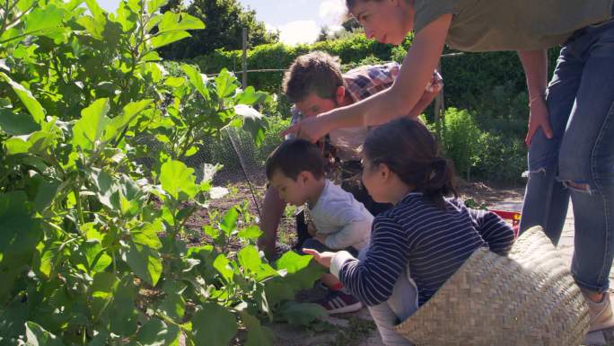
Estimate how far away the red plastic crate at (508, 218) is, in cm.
374.3
